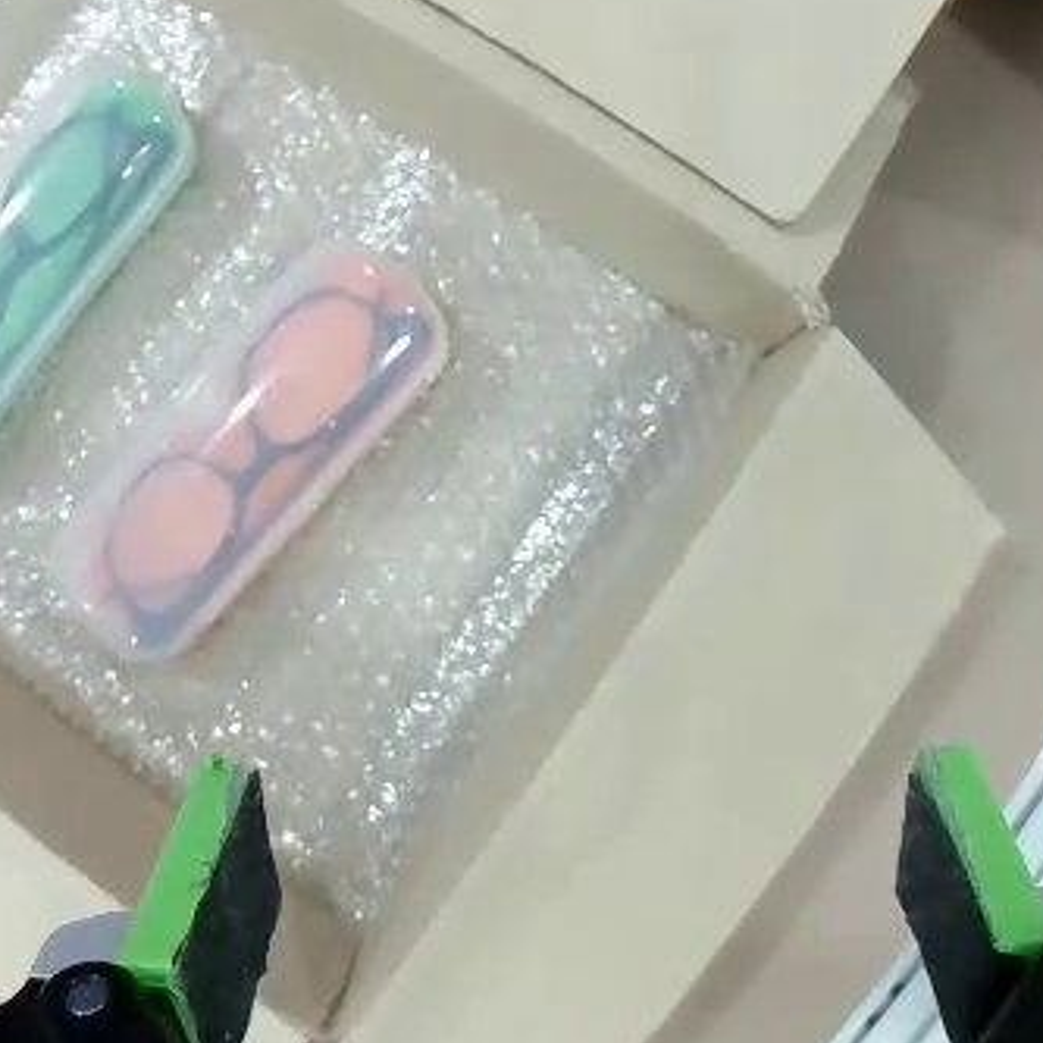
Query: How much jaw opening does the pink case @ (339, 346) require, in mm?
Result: Probably around 63 millimetres.
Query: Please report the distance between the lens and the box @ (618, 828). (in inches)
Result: Somewhere near 11.8 inches.
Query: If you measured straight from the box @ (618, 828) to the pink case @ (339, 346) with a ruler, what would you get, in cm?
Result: Roughly 20.0 centimetres in a straight line.
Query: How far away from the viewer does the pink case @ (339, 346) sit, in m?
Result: Close to 0.404 metres.
